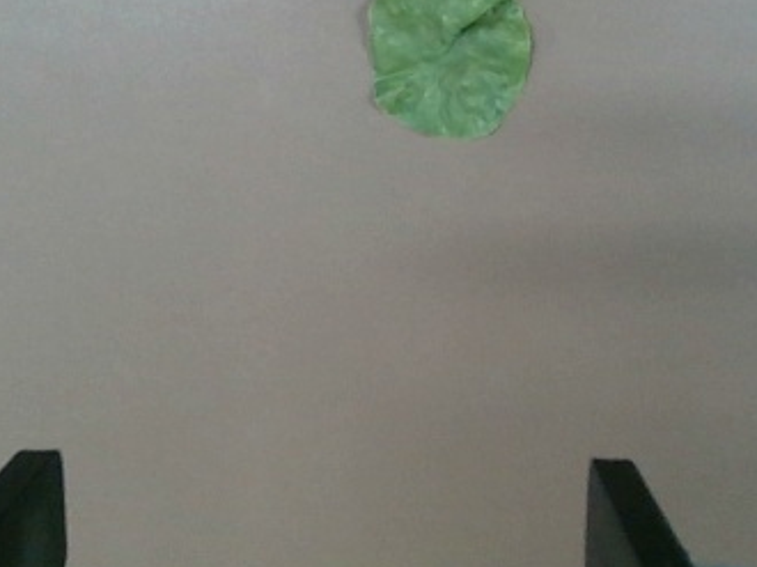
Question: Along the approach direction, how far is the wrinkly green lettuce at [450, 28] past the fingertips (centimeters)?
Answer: The wrinkly green lettuce at [450, 28]: 42.0 centimeters.

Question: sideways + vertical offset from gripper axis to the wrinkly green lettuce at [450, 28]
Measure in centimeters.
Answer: The offset is 5.3 centimeters right and 11.4 centimeters up.

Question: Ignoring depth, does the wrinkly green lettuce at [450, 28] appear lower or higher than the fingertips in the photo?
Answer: In the photo, the wrinkly green lettuce at [450, 28] appears higher than the fingertips.

